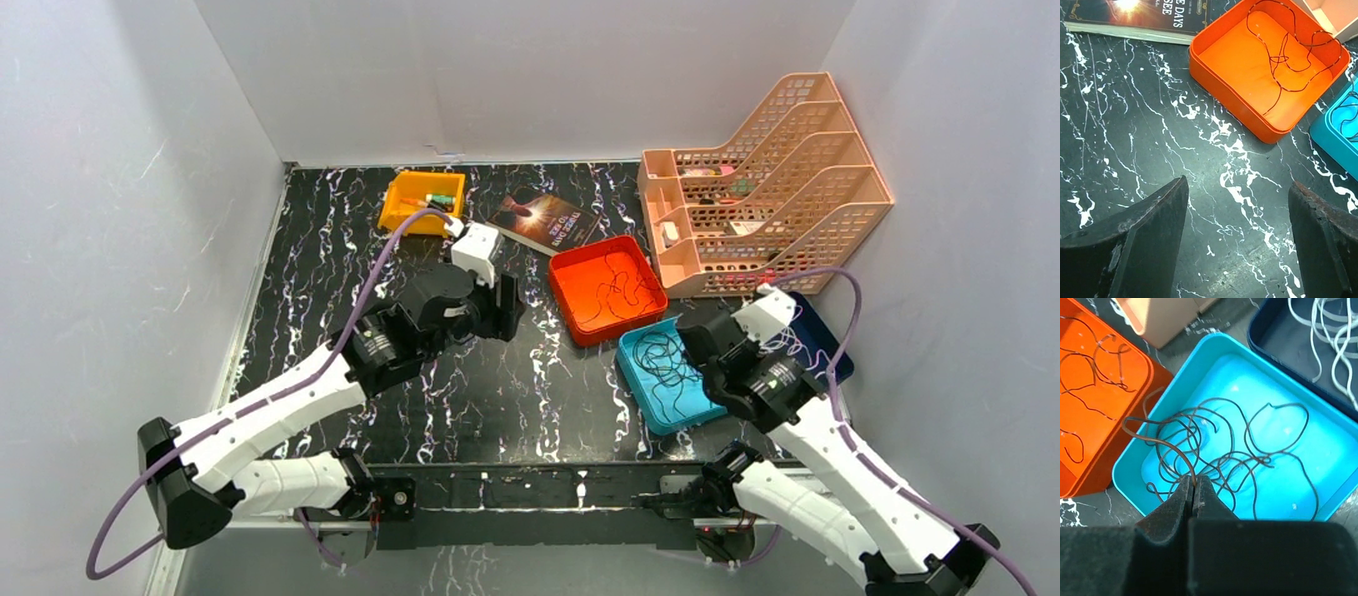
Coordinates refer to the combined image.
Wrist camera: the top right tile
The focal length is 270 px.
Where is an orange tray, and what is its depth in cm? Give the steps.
Position in the image: (1255, 68)
Endpoints: (1218, 17), (1314, 104)
Size in pixels = √((1314 − 1218)² + (104 − 17)²) = 130 px
Actual size ≈ 19.8 cm
Depth = focal length × actual size / size in pixels = 270 × 19.8 / 130 = 41.1 cm
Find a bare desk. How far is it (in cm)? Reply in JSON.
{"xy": [1106, 125], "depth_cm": 37.2}
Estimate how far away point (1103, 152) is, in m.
0.362
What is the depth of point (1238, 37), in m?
0.442
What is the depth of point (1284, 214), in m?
0.387
